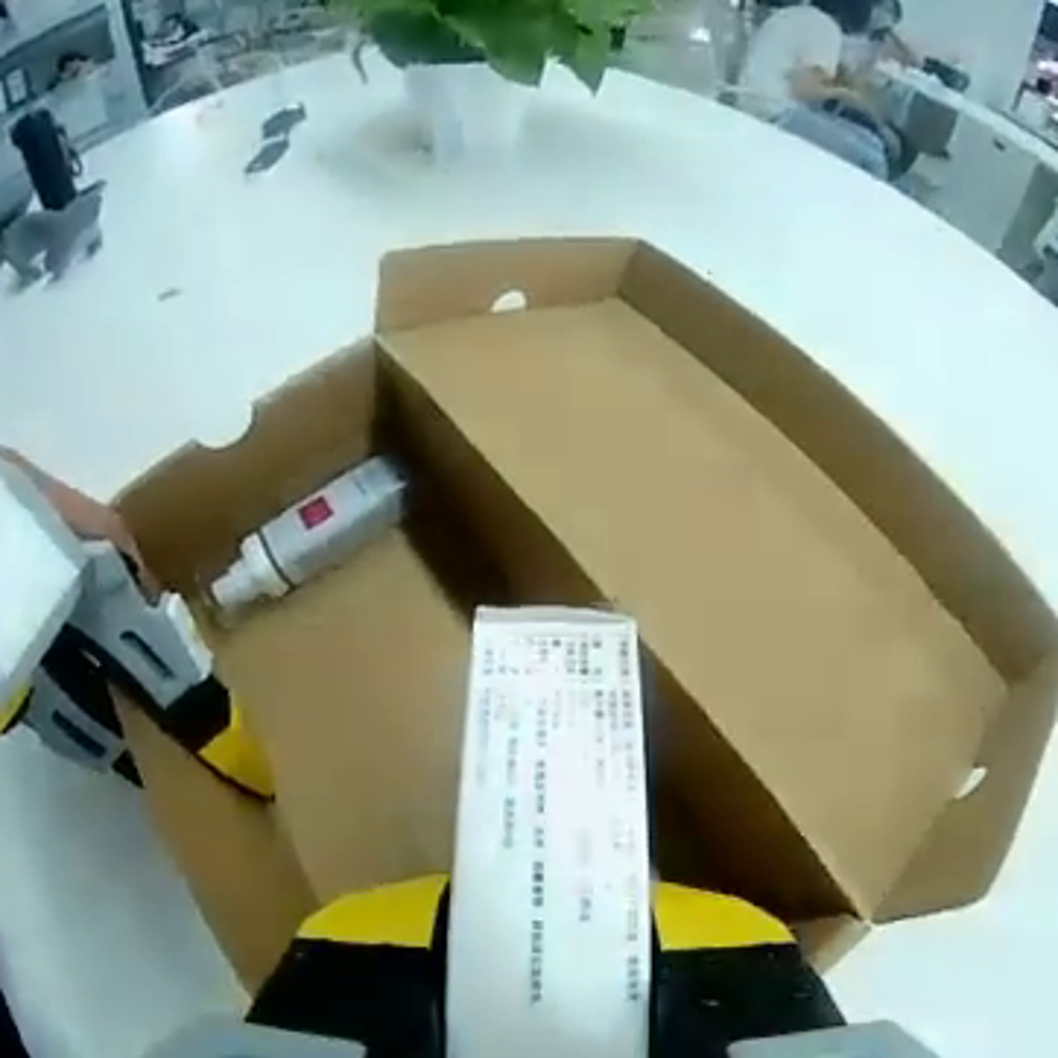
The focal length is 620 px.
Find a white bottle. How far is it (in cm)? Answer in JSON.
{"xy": [305, 539], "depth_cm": 28.5}
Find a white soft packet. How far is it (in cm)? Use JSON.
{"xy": [547, 778], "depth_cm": 9.8}
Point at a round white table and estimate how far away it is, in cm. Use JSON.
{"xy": [270, 223], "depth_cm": 51.5}
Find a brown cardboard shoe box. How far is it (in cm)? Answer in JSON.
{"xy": [708, 530], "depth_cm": 22.7}
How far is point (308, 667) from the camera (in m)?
0.286
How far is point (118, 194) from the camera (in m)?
0.657
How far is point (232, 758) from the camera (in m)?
0.232
